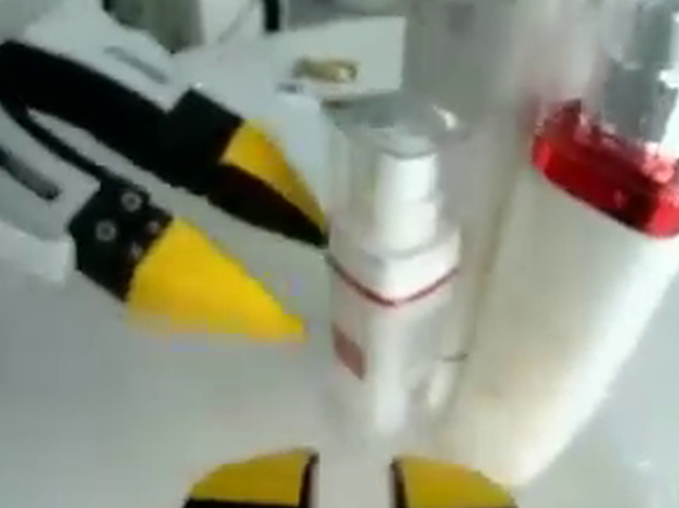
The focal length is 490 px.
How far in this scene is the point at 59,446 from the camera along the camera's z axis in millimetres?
164

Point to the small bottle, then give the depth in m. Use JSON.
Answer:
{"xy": [397, 255], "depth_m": 0.115}

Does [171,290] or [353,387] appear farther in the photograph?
[353,387]

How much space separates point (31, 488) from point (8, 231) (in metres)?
0.11

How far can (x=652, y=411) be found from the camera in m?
0.18

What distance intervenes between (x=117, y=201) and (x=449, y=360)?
0.387 ft

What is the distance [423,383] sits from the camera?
16.4 cm

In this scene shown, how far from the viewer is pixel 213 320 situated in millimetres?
127

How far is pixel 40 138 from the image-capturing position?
0.383ft

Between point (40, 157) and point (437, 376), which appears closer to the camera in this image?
point (40, 157)

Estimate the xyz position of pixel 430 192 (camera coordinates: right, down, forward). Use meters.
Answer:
(0.020, -0.014, 0.110)

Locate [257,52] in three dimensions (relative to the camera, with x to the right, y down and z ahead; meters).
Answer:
(-0.094, -0.228, 0.526)

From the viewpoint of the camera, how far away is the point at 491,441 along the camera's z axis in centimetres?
14.5

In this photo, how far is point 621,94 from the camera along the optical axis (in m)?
0.08

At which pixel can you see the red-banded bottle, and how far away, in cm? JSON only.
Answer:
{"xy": [628, 145], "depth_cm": 8.3}

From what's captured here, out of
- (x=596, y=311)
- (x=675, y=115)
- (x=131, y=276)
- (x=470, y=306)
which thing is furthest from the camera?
(x=470, y=306)

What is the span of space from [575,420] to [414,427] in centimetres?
6.6

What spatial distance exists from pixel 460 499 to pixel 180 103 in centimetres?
13.4

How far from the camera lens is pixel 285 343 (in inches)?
8.27
